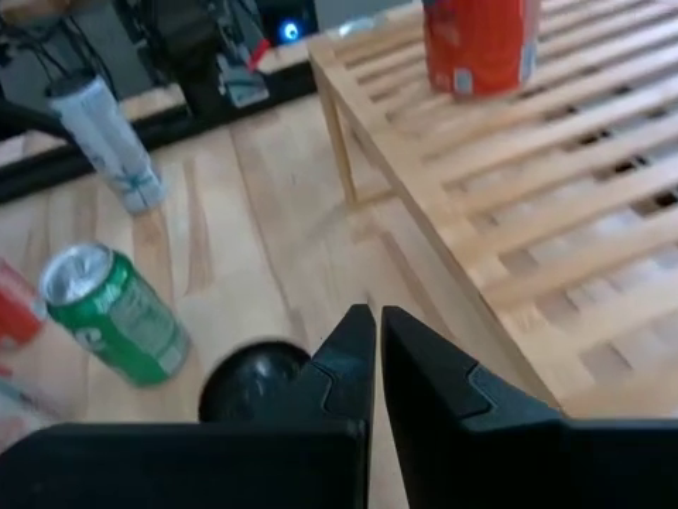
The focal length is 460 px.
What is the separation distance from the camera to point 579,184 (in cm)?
22.8

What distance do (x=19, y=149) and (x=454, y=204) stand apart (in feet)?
2.585

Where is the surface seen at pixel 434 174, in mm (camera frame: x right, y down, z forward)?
(52, -43, 248)

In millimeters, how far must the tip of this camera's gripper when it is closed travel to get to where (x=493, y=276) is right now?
105

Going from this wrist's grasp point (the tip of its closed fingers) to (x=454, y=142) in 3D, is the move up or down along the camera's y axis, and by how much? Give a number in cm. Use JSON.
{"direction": "up", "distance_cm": 8.2}

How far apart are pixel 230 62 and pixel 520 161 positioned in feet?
1.853

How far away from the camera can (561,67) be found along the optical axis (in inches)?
11.27

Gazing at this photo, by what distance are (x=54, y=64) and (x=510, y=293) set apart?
1884 millimetres

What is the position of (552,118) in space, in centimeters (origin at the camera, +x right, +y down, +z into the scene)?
(12.4, -7.9, 26.3)

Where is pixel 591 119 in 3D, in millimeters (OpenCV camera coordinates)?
(140, -75, 250)

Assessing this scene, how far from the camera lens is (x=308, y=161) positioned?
555mm

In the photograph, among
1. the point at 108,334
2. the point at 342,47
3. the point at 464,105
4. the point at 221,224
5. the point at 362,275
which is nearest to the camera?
the point at 464,105

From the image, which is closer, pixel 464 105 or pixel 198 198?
pixel 464 105

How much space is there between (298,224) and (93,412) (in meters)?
0.254

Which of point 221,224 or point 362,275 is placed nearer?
point 362,275

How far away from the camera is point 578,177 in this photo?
0.228 m

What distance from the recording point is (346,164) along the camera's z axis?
1.468ft

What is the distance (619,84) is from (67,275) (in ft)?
1.240

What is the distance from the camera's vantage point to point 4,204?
0.630 metres

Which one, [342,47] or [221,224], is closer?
[342,47]

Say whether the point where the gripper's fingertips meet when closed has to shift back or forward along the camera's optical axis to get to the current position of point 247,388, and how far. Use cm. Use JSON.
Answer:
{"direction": "forward", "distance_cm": 9.2}

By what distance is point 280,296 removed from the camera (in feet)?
1.406

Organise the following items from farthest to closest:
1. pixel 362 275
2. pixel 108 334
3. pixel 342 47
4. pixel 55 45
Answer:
pixel 55 45
pixel 362 275
pixel 342 47
pixel 108 334

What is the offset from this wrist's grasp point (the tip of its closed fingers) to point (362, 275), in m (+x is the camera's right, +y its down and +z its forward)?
(0.010, 0.001, 0.316)

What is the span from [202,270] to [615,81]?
38.5 centimetres

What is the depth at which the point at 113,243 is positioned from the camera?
526 millimetres

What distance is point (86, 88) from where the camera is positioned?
448mm
